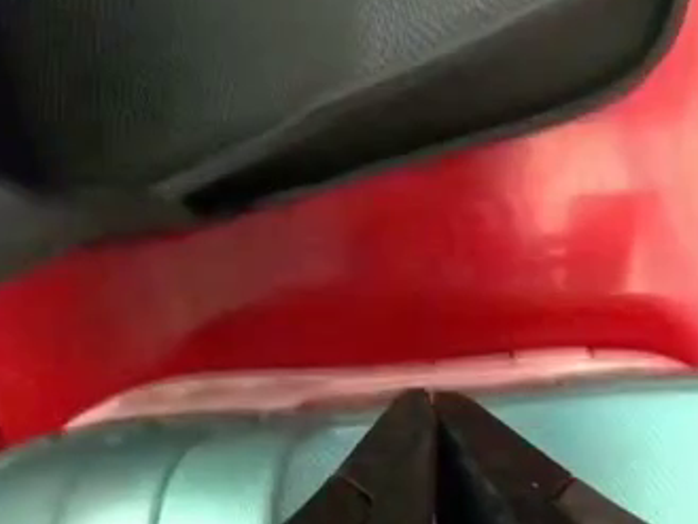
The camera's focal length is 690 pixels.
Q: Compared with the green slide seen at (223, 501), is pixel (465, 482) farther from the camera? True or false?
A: False
